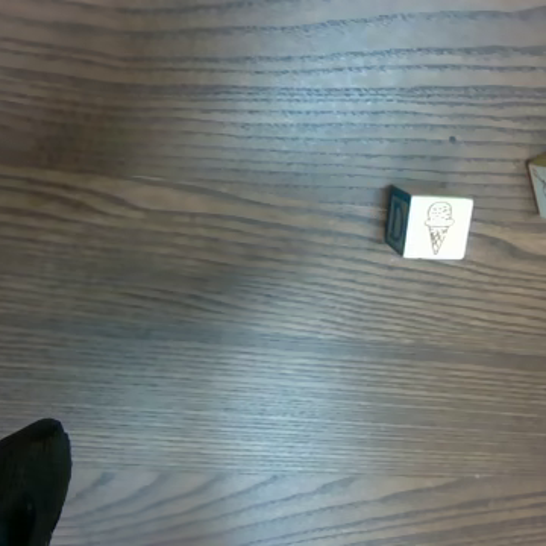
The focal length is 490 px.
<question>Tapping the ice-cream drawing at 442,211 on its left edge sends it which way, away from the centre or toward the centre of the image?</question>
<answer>away from the centre</answer>
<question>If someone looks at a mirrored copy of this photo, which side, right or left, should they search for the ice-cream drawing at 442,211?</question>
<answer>left</answer>
